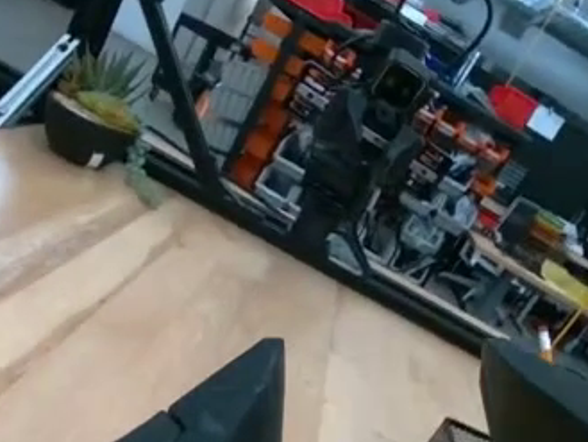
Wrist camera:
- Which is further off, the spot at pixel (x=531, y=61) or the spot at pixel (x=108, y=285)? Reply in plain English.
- The spot at pixel (x=531, y=61) lies farther out.
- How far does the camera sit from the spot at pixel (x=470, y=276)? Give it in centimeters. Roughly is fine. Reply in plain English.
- About 370 cm from the camera.
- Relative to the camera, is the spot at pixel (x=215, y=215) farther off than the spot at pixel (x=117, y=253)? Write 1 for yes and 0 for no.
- 1
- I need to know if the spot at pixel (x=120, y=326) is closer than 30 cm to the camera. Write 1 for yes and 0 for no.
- 0
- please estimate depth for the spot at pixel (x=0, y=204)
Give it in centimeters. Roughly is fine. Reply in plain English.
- I'd estimate 50 cm.
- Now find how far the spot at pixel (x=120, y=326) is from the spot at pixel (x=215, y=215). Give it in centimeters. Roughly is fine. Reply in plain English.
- I'd say 34 cm.
